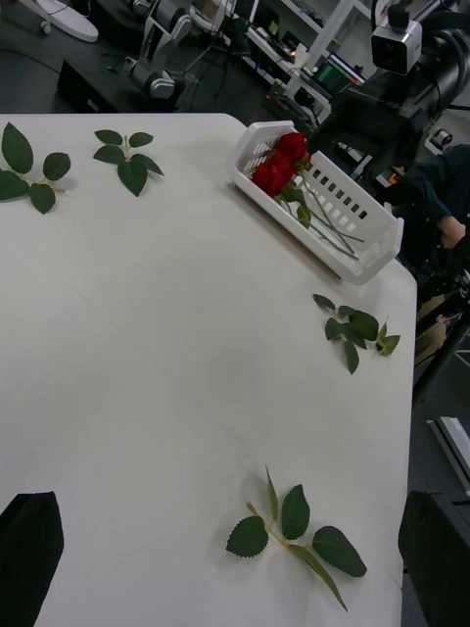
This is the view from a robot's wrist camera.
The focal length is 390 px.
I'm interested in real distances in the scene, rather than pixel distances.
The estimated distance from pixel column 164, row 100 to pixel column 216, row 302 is 2.425 meters.
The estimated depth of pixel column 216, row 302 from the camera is 0.511 meters.
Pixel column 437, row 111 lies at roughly 0.436 meters from the camera.
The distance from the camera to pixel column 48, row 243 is 0.413 meters.
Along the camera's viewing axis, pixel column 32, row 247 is 0.399 meters out.
